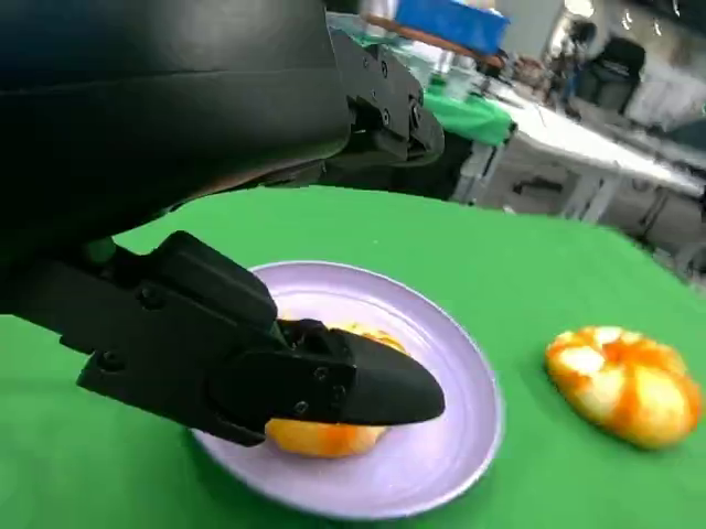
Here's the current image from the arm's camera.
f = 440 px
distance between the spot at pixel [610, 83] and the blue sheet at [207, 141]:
no blue sheet visible
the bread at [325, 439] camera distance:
0.212 meters
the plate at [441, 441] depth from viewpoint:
0.251 meters
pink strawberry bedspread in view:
no
